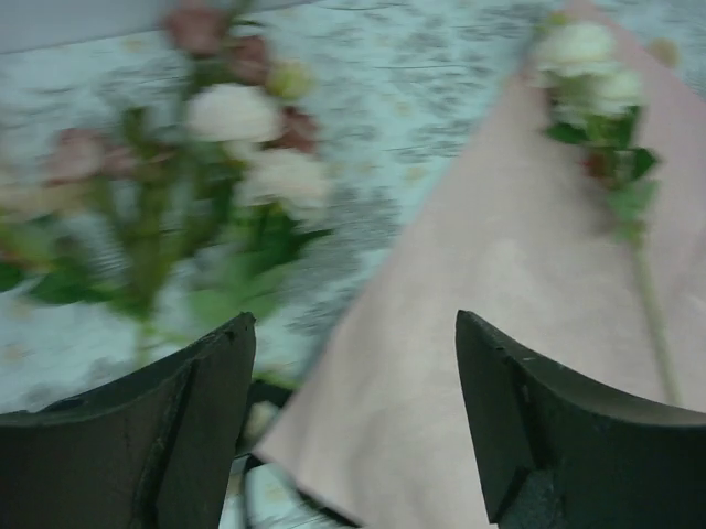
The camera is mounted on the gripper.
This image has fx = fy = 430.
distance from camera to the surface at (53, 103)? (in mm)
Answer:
349
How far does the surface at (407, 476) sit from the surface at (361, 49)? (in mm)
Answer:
396
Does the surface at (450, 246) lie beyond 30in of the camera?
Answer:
No.
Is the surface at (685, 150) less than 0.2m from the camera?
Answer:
No.
